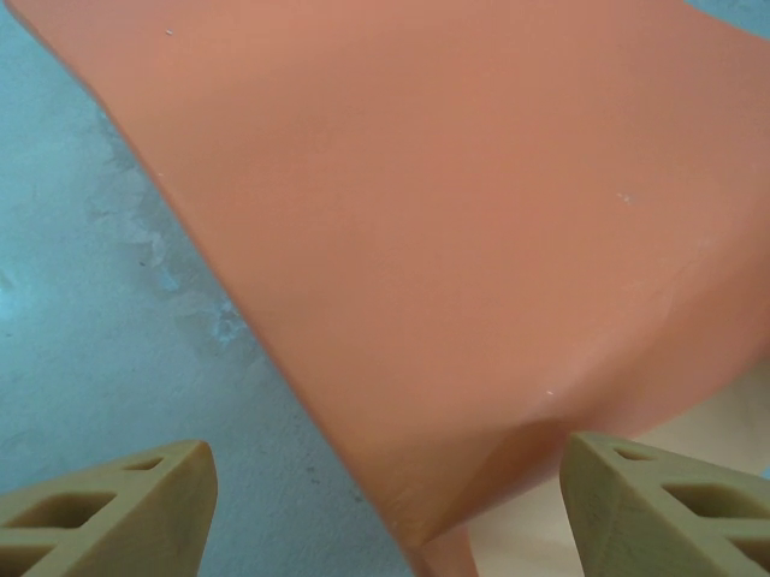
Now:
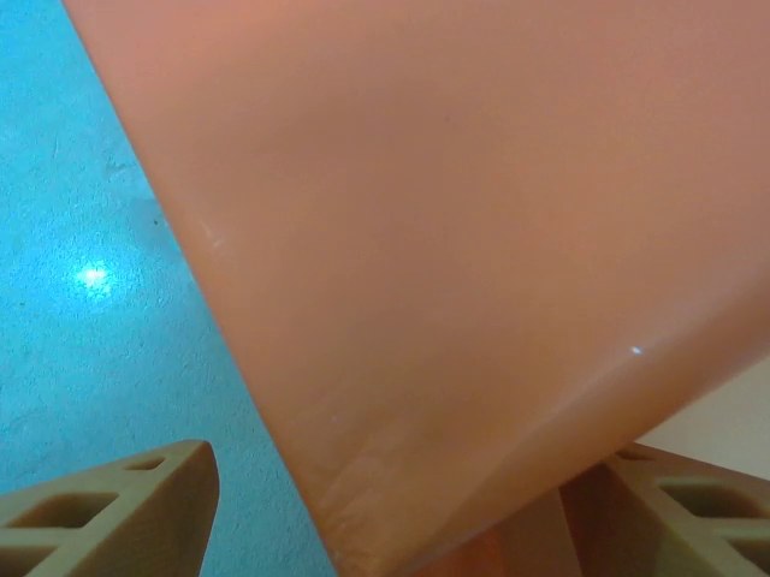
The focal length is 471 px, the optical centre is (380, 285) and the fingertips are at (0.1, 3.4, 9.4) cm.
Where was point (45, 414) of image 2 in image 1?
[39, 433]
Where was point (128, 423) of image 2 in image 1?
[122, 437]
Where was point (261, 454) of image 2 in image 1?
[247, 457]
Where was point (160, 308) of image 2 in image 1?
[150, 339]
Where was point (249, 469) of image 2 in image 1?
[237, 469]
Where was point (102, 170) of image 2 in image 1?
[86, 214]
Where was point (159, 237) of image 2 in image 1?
[146, 278]
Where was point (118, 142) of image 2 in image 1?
[101, 190]
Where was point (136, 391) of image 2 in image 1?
[130, 410]
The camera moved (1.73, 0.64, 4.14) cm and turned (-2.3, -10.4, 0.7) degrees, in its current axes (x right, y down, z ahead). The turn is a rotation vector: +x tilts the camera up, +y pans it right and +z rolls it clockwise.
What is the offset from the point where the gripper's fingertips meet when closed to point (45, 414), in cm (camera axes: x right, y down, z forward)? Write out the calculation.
Match in image 1: (39, 433)
Lens distortion: small
Without the rotation = (39, 433) rotated by (2.3, 10.4, -0.7) degrees = (160, 402)
Disparity in x = 160 − 45 = 115 px
Pixels from centre = 160 − 380 = -220 px
Depth = (focal length × move right − pixels from centre × move ahead) / disparity = (471 × 1.73 − (-220) × 4.14) / 115 = (814.83 − (-910.8)) / 115 = 1725.63 / 115 = 15.0 cm
Right of the camera ≈ -10.8 cm
Down from the camera ≈ 4.2 cm
Offset = (right, down, depth) − fingertips = (-10.8, 4.2, 15.0) − (0.1, 3.4, 9.4) = (-10.9, 0.8, 5.6) cm
Would the fingertips close on that exact spot? no
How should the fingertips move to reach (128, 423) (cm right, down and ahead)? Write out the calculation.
Match in image 1: (122, 437)
Lens distortion: small
Without the rotation = (122, 437) rotated by (2.3, 10.4, -0.7) degrees = (228, 408)
Disparity in x = 228 − 128 = 100 px
Pixels from centre = 228 − 380 = -152 px
Depth = (focal length × move right − pixels from centre × move ahead) / disparity = (471 × 1.73 − (-152) × 4.14) / 100 = (814.83 − (-629.28)) / 100 = 1444.11 / 100 = 14.4 cm
Right of the camera = (x − centre x) × depth / focal length = (128 − 380) × 14.4 / 471 = -7.7 cm
Down from the camera = (y − centre y) × depth / focal length = (423 − 285) × 14.4 / 471 = 4.2 cm
Offset = (right, down, depth) − fingertips = (-7.7, 4.2, 14.4) − (0.1, 3.4, 9.4) = (-7.8, 0.8, 5.0) cm
Would the fingertips close on that exact spot? no
